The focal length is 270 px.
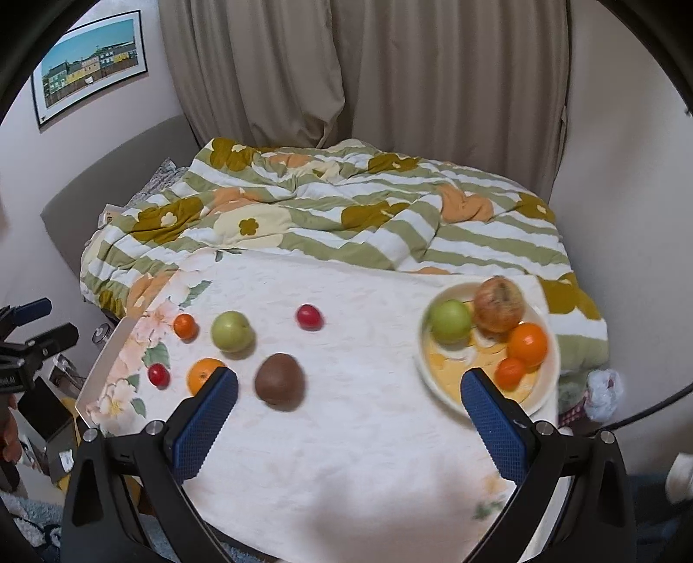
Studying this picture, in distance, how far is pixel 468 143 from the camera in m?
1.104

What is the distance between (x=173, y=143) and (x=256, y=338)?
1.566 m

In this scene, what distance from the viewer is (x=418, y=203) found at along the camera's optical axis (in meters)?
0.771

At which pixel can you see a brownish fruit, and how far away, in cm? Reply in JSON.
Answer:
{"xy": [498, 310], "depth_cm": 27.7}

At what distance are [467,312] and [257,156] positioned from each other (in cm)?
108.1

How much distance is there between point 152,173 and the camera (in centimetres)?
106.0

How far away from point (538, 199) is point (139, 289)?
5.246 ft

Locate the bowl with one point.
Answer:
[438,381]

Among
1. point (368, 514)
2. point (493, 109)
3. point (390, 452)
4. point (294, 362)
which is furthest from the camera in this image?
point (493, 109)

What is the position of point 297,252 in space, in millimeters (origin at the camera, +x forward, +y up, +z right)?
(718, 120, -138)

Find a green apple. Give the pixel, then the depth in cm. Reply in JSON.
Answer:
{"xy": [451, 321], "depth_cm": 28.6}

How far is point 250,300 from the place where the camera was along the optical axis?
0.387m

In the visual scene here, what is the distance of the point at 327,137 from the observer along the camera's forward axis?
1.207 metres

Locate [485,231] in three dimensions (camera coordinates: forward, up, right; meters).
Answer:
(0.766, 0.212, 0.451)

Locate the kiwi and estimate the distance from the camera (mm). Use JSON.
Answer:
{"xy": [280, 379], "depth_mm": 264}

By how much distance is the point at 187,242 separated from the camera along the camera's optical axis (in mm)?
808

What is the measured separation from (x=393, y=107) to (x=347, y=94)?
24.4cm

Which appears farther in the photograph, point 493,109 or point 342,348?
point 493,109

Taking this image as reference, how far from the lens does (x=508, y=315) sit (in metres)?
0.274

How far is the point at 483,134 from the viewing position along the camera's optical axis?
40.70 inches

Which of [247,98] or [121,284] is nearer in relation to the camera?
[121,284]
